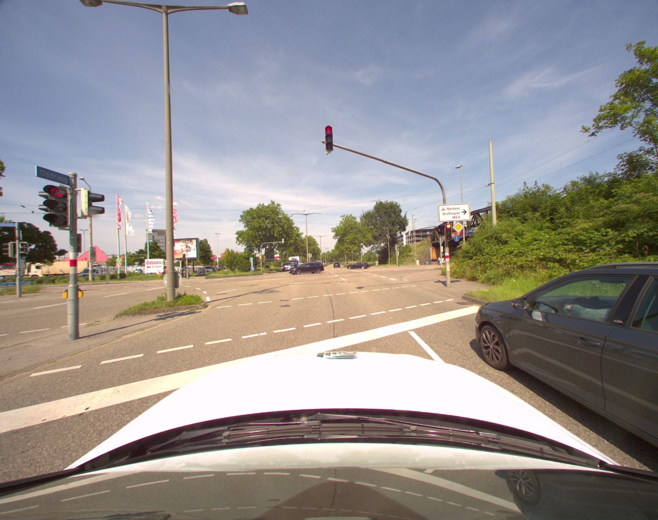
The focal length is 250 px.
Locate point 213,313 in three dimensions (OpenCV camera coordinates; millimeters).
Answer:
(-3572, 1619, 7327)

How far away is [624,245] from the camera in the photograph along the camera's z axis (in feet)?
28.1

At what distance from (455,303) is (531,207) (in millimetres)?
15295

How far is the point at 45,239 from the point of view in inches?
1416

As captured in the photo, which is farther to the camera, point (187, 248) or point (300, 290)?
point (187, 248)

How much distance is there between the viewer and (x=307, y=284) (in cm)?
1589

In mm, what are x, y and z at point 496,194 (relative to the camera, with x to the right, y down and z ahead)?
(12236, -4713, 18504)

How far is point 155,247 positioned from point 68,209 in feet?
215

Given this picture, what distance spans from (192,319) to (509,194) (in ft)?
87.7

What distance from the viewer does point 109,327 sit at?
608 centimetres

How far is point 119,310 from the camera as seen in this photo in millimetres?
8492

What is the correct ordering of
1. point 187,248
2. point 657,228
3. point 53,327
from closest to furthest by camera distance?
point 53,327, point 657,228, point 187,248

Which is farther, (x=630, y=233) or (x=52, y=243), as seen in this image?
(x=52, y=243)

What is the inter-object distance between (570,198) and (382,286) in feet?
41.0

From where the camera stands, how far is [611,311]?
77.3 inches

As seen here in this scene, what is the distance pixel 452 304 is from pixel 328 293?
5112 mm

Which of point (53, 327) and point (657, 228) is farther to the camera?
point (657, 228)

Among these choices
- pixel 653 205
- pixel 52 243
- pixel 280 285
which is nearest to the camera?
pixel 653 205

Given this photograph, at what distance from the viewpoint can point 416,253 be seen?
179ft

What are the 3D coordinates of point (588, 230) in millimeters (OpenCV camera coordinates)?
(10770, -1157, 10418)

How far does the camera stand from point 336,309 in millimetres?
7516

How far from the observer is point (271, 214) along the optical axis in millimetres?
46765

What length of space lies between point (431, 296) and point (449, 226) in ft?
152
